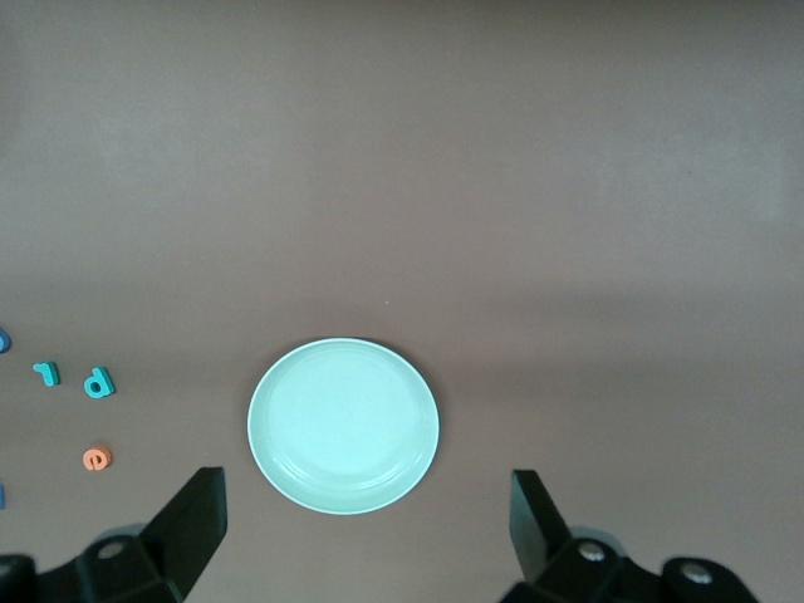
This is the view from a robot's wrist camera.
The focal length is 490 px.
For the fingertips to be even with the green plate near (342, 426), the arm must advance 35 centimeters.
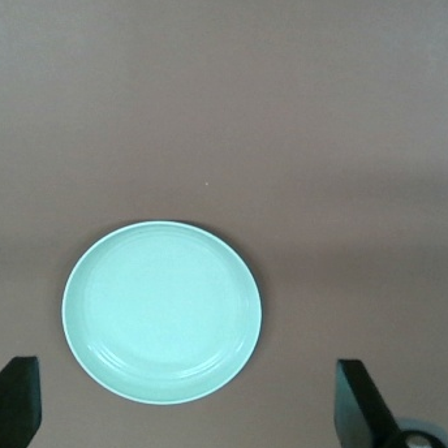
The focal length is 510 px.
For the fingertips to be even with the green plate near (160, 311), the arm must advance 35 centimeters.
